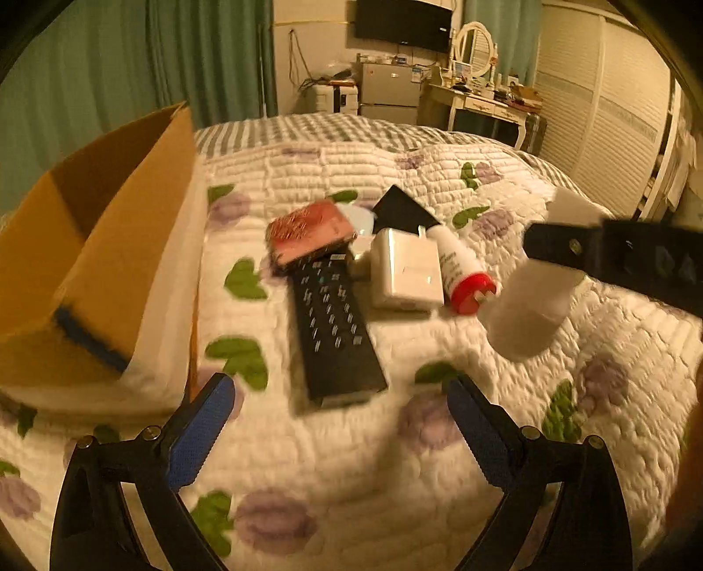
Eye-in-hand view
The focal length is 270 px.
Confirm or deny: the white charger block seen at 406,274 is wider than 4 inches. No.
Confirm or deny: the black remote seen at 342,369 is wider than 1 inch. Yes.
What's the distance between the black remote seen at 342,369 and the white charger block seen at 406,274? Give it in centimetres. Around 7.6 centimetres.
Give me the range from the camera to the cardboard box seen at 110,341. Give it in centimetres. Around 6.7 centimetres.
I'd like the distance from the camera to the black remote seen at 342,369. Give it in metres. Around 0.139 metres.
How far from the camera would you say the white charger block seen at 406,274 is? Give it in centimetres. Around 17.3 centimetres.
